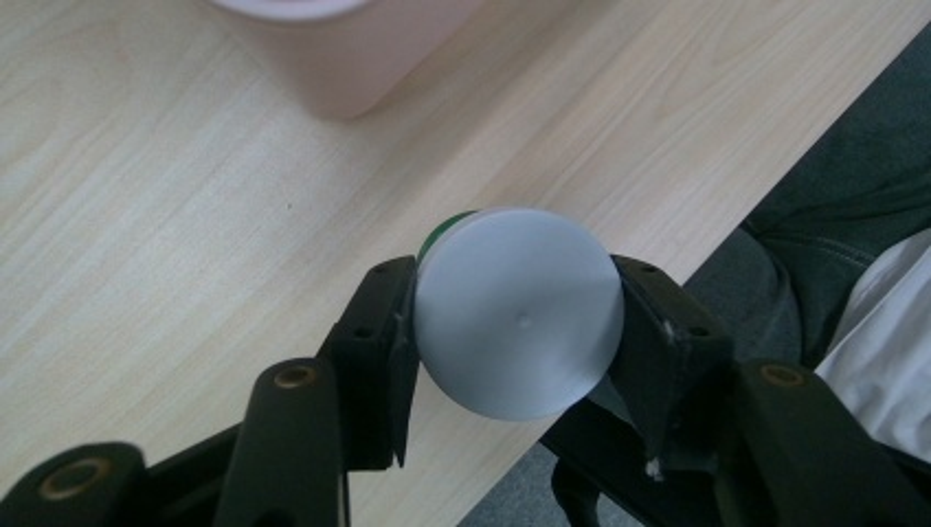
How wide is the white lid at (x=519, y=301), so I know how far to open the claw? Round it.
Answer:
Around 4 cm, I'd say.
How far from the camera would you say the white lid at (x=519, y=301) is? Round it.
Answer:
9 cm or so.
